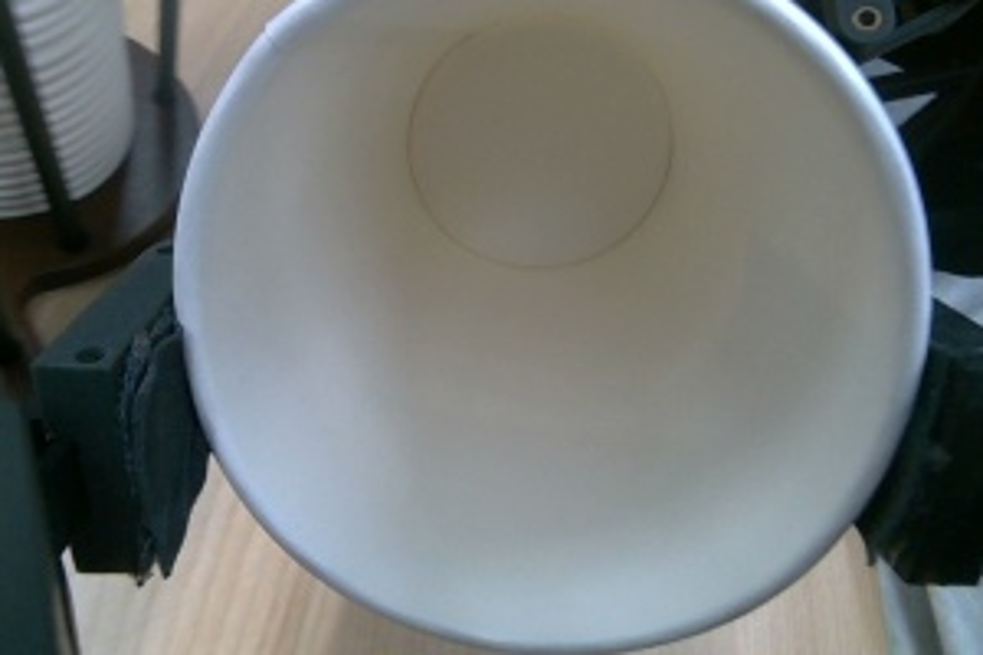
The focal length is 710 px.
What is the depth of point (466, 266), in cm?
12.3
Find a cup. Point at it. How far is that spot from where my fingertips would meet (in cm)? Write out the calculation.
Where the fingertips would meet: at (480, 309), depth ≈ 11.4 cm
Cup: at (545, 276), depth ≈ 12.5 cm
Forward = object depth - fingertip depth = 12.5 - 11.4 = 1.1 cm
Right of the fingertips ≈ 1.2 cm
Down from the fingertips ≈ -0.5 cm
Distance = sqrt(forward^2 + right^2 + down^2) = sqrt(1.1^2 + 1.2^2 + (-0.5)^2) = 1.7 cm
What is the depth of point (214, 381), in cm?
7.8
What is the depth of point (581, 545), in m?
0.09
